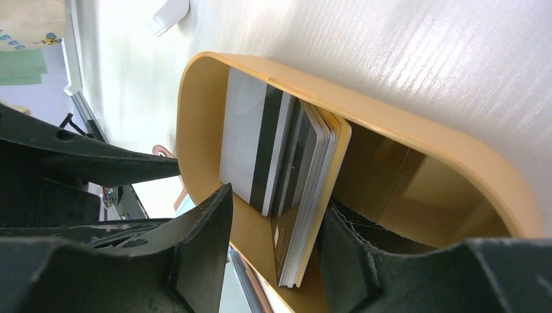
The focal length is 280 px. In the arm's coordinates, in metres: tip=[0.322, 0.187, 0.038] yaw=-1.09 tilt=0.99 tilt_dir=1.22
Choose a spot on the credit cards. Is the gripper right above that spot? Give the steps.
Credit cards: pixel (296, 163)
Going straight down, the gripper lands at: (288, 183)
Error right in the image ≈ 0.006 m
Error up in the image ≈ 0.014 m
Image right, in the arm's axes = (cos(yaw), sin(yaw)) = (cos(-1.09), sin(-1.09)) = (0.462, -0.887)
Image up, in the arm's axes = (-sin(yaw), cos(yaw)) = (0.887, 0.462)
Move = error right × image right + error up × image up = 0.006 × (0.462, -0.887) + 0.014 × (0.887, 0.462) = (0.015, 0.001) m
Target = tip + move = (0.322, 0.187) + (0.015, 0.001) = (0.337, 0.188) m
Length of the move = √(0.015² + 0.001²) = 0.015 m
Lined up (within 0.02 m)? 0.015 < 0.02, so yes
